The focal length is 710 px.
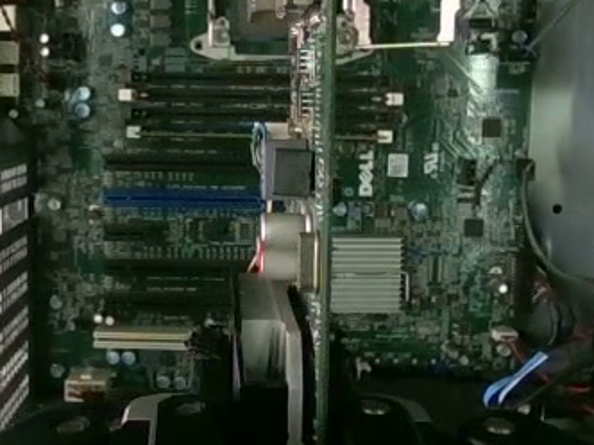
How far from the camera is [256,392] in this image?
121 millimetres

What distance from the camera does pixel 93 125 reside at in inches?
15.46

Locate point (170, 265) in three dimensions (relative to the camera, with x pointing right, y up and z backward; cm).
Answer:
(-7.4, -2.5, -41.0)

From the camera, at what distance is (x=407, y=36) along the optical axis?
0.399 metres

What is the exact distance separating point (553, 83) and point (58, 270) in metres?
0.311

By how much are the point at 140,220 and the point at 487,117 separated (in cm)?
20.8

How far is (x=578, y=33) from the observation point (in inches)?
16.44

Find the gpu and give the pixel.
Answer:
(322, 127)

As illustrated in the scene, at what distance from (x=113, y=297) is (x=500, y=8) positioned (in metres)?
0.276

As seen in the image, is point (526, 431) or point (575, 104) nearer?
point (526, 431)

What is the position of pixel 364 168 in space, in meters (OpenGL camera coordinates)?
(0.038, 0.031, -0.409)

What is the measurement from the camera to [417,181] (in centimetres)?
41.4

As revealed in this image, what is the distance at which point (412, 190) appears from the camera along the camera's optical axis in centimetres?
41.5

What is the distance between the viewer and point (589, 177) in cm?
43.7

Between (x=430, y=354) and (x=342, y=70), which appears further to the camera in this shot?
(x=430, y=354)

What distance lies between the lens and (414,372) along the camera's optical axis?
0.431 metres

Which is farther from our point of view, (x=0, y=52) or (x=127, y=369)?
(x=127, y=369)

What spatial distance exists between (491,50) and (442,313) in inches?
6.07
